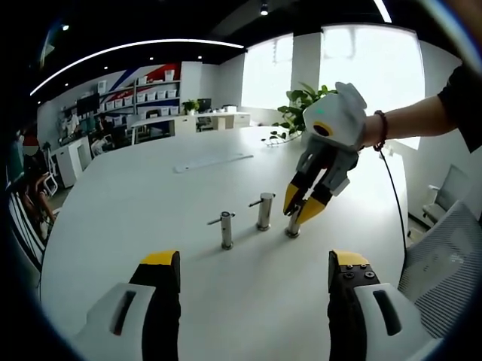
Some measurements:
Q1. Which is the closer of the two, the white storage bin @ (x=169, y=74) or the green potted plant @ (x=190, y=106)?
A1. The green potted plant

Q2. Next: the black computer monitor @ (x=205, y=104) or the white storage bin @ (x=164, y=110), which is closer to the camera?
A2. The black computer monitor

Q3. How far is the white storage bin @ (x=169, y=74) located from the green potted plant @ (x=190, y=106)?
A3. Approx. 2506 mm

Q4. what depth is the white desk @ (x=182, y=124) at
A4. Approx. 2523 mm

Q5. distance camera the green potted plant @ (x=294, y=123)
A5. Approx. 764 mm

